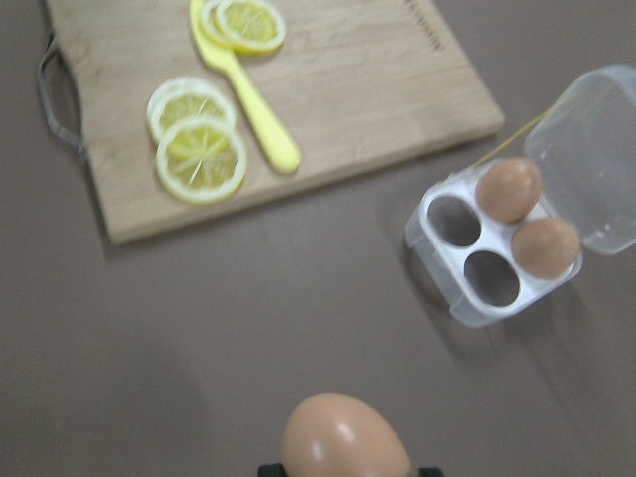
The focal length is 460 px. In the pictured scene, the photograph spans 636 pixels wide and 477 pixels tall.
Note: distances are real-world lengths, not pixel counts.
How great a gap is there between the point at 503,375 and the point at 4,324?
1.055ft

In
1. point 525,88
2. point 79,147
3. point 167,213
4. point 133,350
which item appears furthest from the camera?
point 525,88

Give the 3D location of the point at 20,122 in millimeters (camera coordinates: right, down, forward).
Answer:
(-211, -84, 325)

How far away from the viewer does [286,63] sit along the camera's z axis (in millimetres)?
383

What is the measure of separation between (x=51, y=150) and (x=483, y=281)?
1.061 feet

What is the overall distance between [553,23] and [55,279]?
54.9 centimetres

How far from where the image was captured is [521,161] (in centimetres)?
32.8

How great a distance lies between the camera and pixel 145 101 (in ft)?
1.112

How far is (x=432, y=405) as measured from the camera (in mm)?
304

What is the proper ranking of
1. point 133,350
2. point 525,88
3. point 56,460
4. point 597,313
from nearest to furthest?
point 56,460, point 133,350, point 597,313, point 525,88

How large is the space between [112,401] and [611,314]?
0.365m

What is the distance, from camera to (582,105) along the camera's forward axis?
0.293 metres

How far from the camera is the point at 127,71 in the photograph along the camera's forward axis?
0.347 meters

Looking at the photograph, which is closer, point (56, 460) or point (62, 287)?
point (56, 460)

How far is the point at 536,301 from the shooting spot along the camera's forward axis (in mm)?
355

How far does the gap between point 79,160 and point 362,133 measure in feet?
0.686

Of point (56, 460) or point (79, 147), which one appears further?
point (79, 147)

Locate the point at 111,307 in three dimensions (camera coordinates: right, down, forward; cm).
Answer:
(-12.8, 4.1, 28.6)

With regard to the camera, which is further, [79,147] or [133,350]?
[79,147]

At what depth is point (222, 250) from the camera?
318 millimetres

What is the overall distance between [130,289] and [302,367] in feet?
0.393

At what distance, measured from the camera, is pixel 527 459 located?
0.303 metres

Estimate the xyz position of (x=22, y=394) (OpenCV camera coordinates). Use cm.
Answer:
(-16.5, 8.5, 25.6)
